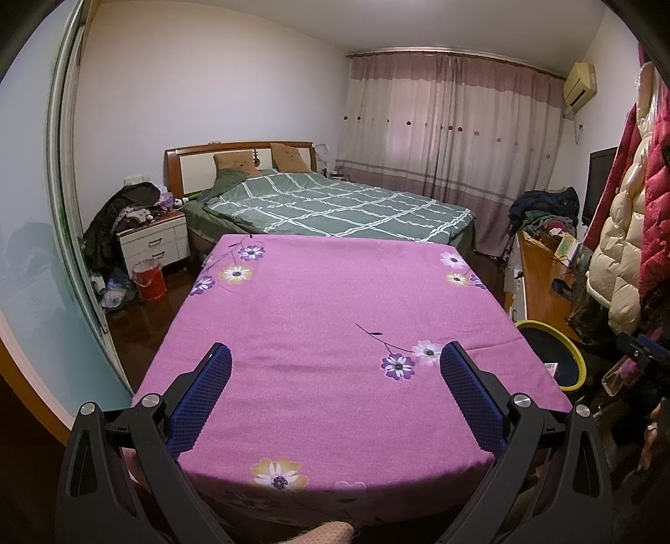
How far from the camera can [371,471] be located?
7.73 inches

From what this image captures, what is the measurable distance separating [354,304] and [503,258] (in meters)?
2.977

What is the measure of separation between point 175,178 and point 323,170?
7.033 feet

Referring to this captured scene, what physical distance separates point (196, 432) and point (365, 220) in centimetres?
155.0

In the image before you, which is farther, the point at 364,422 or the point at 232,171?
the point at 232,171

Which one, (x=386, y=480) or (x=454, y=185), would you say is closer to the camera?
(x=386, y=480)

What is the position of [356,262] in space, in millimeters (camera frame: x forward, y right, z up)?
(585, 55, 30)

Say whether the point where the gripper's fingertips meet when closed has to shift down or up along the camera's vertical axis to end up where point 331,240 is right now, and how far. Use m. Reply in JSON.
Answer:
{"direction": "up", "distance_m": 0.124}

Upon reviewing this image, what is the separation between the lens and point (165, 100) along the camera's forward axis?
4.985 ft

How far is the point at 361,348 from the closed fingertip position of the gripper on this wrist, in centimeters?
24.0

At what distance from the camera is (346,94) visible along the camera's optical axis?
3.180m

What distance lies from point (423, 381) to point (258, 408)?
20.8 cm

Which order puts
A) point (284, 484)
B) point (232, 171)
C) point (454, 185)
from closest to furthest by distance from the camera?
point (284, 484) → point (232, 171) → point (454, 185)

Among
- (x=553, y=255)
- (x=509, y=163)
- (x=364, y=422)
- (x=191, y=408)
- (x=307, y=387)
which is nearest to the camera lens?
(x=191, y=408)

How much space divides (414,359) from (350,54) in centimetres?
428.8

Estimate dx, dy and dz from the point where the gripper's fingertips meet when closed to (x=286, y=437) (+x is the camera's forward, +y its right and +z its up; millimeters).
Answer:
(96, -48, -133)

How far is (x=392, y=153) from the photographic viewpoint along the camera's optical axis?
10.302 ft

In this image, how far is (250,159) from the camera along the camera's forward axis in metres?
2.331

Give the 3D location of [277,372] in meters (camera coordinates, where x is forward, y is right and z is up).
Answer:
(0.305, -0.070, -0.122)

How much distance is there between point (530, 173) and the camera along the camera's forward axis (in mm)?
2221

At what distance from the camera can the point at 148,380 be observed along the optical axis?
0.255m

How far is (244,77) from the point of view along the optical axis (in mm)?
2011

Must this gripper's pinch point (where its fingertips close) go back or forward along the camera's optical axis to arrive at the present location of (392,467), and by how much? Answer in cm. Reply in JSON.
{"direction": "forward", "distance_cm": 6.9}

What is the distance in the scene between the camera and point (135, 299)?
5.048 ft

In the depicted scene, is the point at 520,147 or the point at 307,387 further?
the point at 520,147

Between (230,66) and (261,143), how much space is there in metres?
0.992

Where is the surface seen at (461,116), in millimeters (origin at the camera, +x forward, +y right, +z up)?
(2421, 1584, 1958)
